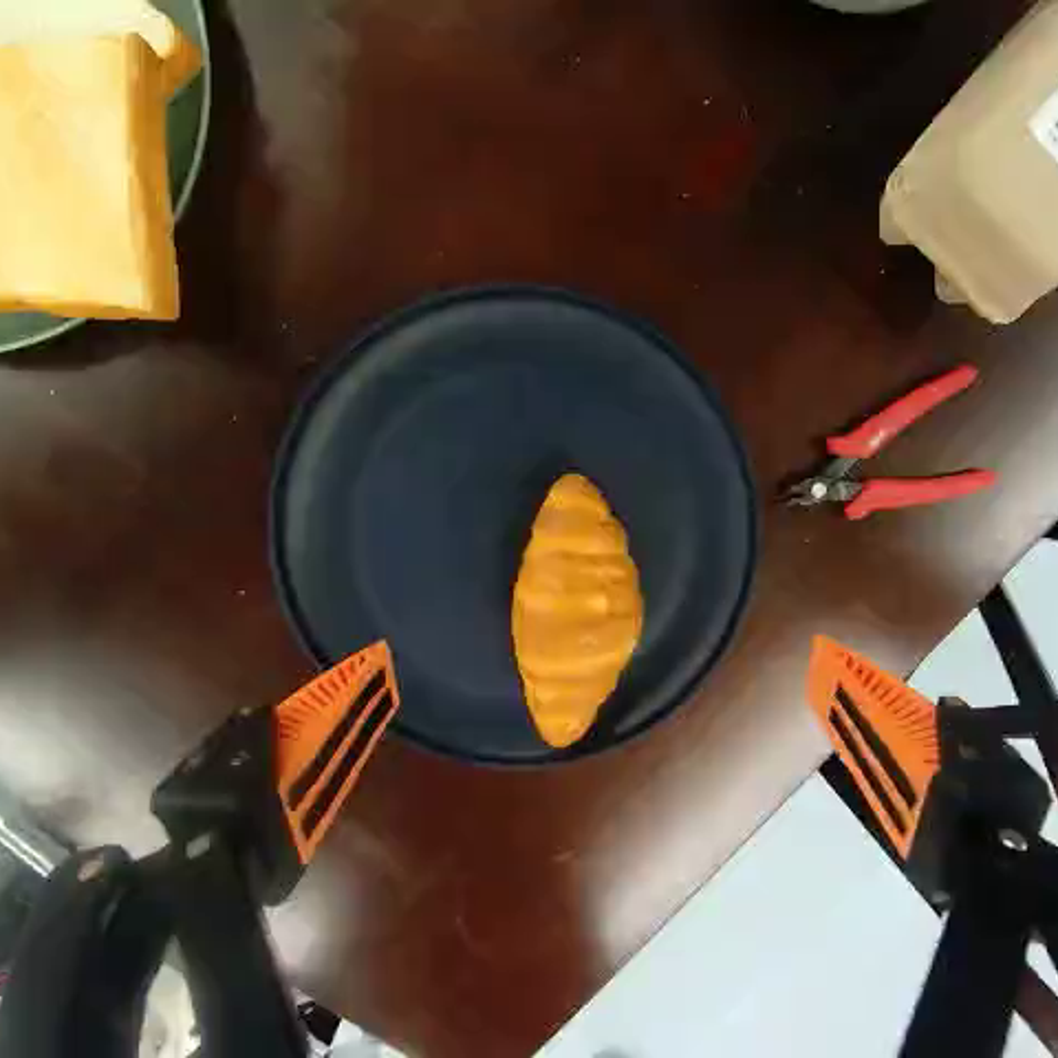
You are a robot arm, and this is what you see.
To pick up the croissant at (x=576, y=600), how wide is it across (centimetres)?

6.7 cm

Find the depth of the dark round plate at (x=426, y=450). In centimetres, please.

28.9 cm

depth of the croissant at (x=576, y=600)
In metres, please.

0.258 m

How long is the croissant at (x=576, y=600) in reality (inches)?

5.6 in

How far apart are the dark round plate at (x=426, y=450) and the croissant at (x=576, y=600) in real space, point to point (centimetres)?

12.0 cm

